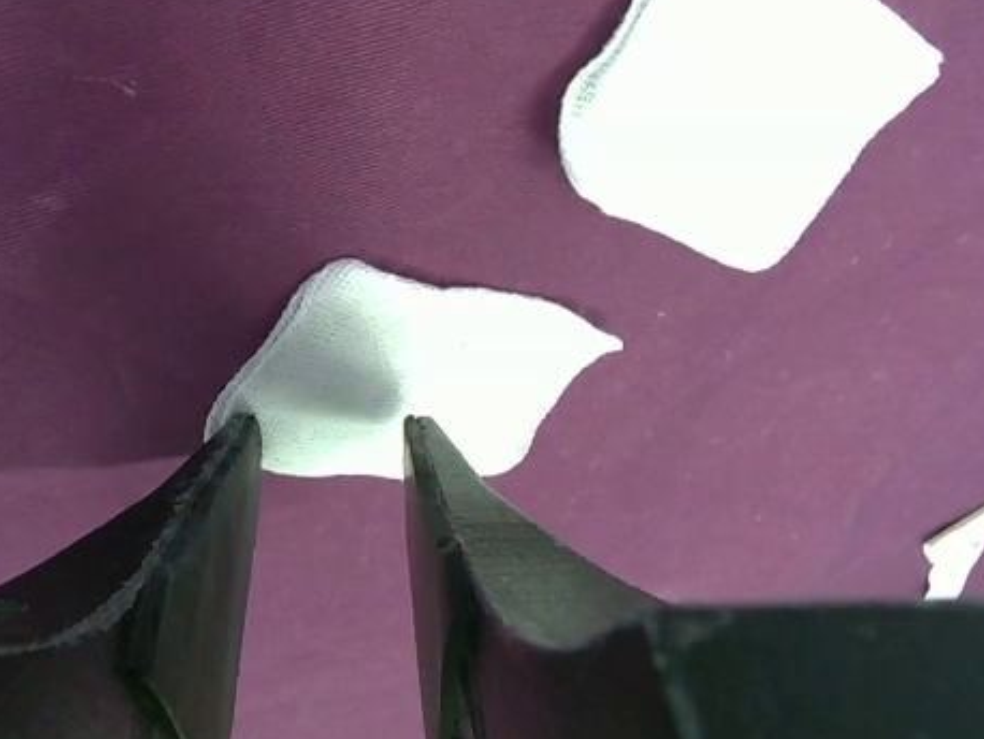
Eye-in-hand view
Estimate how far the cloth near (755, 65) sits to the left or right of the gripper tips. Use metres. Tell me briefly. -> For the cloth near (755, 65): 0.067 meters to the right.
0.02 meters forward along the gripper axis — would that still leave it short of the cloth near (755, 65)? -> yes
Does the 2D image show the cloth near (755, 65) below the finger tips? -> No.
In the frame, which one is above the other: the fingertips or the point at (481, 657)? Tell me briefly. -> The fingertips appear above the point at (481, 657) in the frame.
